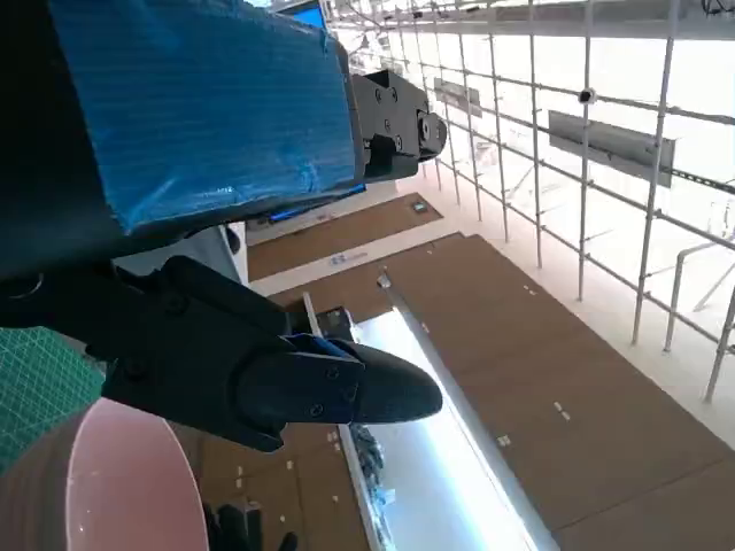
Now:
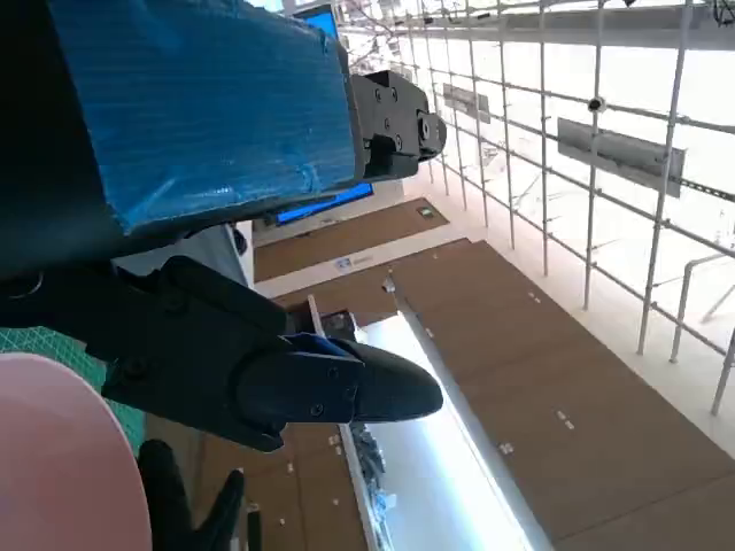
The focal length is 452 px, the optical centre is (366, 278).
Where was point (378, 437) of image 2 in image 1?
[376, 434]
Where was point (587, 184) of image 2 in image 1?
[579, 175]
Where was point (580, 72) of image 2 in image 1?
[570, 64]
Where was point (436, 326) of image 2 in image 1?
[432, 322]
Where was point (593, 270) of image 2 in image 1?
[586, 261]
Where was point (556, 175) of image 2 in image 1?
[548, 167]
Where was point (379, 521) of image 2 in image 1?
[379, 516]
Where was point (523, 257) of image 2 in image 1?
[516, 250]
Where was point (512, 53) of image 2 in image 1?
[502, 46]
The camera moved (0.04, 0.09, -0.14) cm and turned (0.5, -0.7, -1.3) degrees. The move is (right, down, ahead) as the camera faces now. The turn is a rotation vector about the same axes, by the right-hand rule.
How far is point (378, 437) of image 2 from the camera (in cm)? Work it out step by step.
Match in image 1: (376, 434)
Lens distortion: small
Without the rotation = (376, 434) rotated by (-0.5, 0.7, 1.3) degrees = (378, 439)
Shift in y = 439 − 437 = 2 px, too small to triangulate
Depth ≈ 252.4 cm
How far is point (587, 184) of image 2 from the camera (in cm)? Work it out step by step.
Match in image 1: (579, 175)
Lens distortion: small
Without the rotation = (579, 175) rotated by (-0.5, 0.7, 1.3) degrees = (588, 183)
Shift in x = 588 − 587 = 1 px, too small to triangulate
Depth ≈ 332.4 cm
